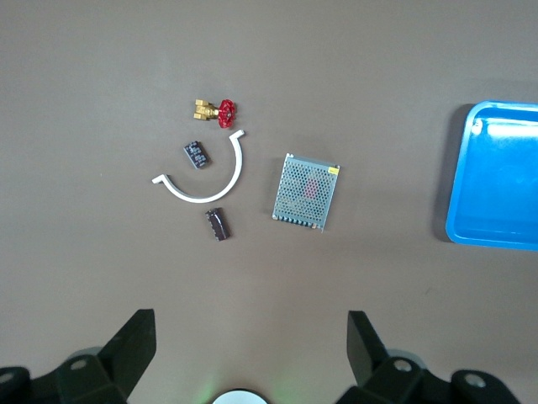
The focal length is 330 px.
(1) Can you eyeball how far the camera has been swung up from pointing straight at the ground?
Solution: Approximately 10 deg.
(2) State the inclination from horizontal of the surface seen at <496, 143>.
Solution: Approximately 0 deg.
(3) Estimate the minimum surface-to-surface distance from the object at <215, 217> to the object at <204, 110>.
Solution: Approximately 15.3 cm.
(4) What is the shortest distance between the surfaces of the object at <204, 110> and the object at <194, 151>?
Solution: Approximately 3.8 cm.
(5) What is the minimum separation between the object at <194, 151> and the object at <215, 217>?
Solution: Approximately 8.4 cm.
